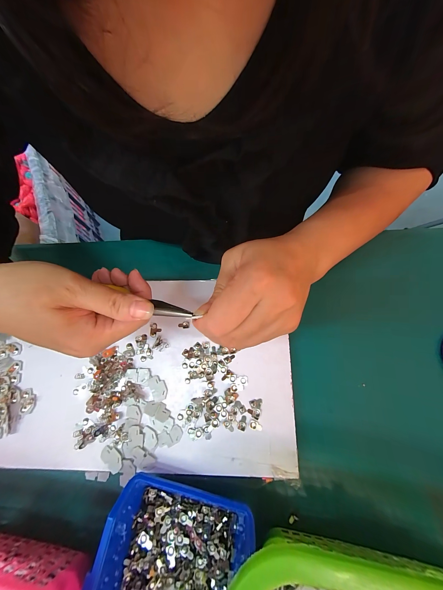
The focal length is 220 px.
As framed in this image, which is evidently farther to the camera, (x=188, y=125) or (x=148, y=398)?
(x=148, y=398)

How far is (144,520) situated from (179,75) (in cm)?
36.5

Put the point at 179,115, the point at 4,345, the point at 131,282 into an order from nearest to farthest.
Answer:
the point at 179,115 < the point at 131,282 < the point at 4,345

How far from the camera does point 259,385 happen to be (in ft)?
0.77

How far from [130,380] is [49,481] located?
0.18 meters

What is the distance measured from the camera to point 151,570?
0.20 meters

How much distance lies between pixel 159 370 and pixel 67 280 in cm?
14.2

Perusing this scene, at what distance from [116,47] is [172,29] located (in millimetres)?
34

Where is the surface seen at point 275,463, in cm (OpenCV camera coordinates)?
(5.4, 16.7, 21.4)

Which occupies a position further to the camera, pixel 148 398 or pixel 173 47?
pixel 148 398

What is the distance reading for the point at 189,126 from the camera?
160 mm

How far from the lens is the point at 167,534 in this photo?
20.5 centimetres

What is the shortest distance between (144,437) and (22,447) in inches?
5.30

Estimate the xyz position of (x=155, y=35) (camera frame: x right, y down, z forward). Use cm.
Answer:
(-3.8, -14.7, 12.2)

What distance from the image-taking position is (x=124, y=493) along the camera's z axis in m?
0.19

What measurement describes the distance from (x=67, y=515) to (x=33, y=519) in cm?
3.4

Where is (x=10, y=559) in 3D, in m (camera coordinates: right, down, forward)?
(-0.183, 0.229, 0.186)

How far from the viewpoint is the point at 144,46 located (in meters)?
0.12

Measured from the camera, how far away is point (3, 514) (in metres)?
0.24

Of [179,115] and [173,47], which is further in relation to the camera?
[179,115]

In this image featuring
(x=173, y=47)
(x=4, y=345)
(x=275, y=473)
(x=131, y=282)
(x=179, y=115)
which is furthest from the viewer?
(x=4, y=345)

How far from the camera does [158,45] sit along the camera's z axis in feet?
0.41

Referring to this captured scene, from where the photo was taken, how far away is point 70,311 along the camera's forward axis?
145mm
